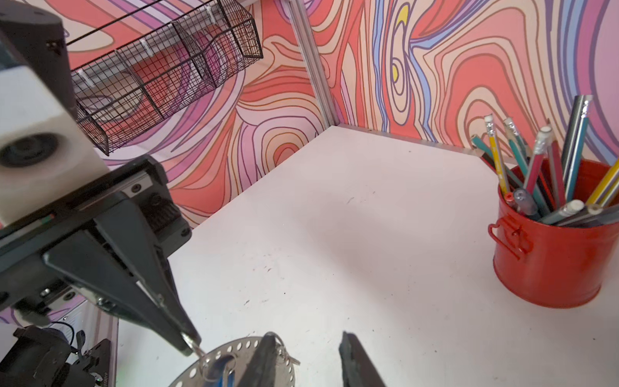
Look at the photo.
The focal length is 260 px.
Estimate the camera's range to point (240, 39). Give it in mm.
606
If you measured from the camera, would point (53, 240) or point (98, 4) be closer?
point (53, 240)
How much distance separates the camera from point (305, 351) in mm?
335
